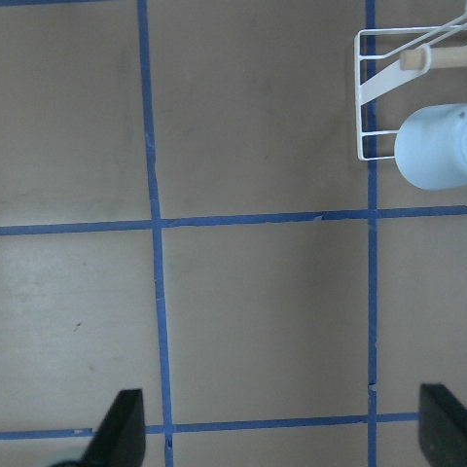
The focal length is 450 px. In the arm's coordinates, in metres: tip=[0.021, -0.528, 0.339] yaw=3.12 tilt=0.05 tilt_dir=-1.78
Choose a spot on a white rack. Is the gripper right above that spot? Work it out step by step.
White rack: pixel (416, 55)
Going straight down, the gripper lands at: (254, 266)
Error right in the picture ≈ 0.109 m
Error up in the picture ≈ 0.167 m
Picture right, in the arm's axes = (cos(yaw), sin(yaw)) = (cos(3.12), sin(3.12)) = (-1.000, 0.022)
Picture up, in the arm's axes = (-sin(yaw), cos(yaw)) = (-0.022, -1.000)
Move = error right × picture right + error up × picture up = 0.109 × (-1.000, 0.022) + 0.167 × (-0.022, -1.000) = (-0.113, -0.165) m
Target = tip + move = (0.021, -0.528) + (-0.113, -0.165) = (-0.092, -0.693) m
Distance to move = √((-0.113)² + (-0.165)²) = 0.200 m
Lined up (within 0.02 m)? 0.200 ≥ 0.02, so no
